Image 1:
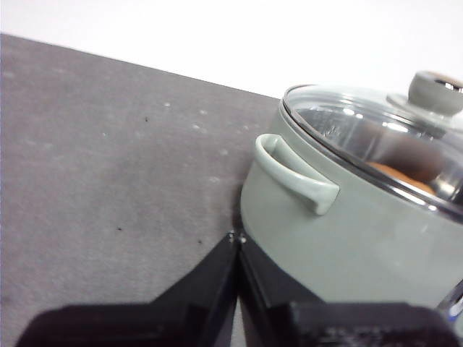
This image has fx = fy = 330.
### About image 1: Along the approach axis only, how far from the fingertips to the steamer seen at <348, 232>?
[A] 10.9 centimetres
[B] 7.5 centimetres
[B] 7.5 centimetres

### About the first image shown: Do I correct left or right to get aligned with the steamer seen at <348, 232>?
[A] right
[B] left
[A] right

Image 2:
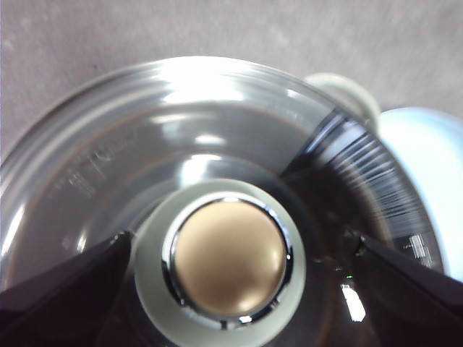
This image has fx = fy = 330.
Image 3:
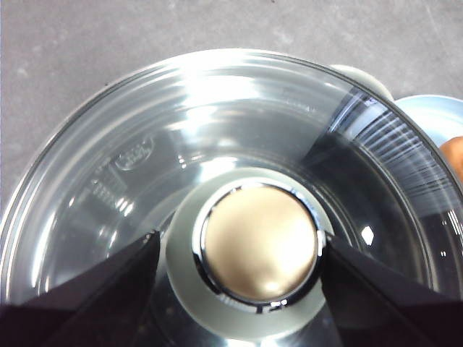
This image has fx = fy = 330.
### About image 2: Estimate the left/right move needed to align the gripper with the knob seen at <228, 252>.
left by 0.3 centimetres

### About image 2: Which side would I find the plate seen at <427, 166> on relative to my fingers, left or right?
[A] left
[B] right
[B] right

